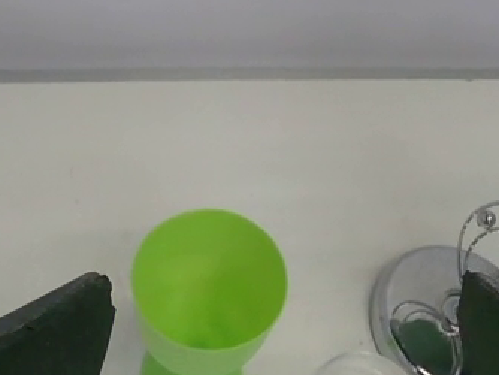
Tell me which way, left or right, the TCP should go for the lime-green plastic cup near (208, 301). Answer: left
Would a 0.25 metres advance of the TCP along its approach vector fall short of the lime-green plastic cup near (208, 301)? Answer: nope
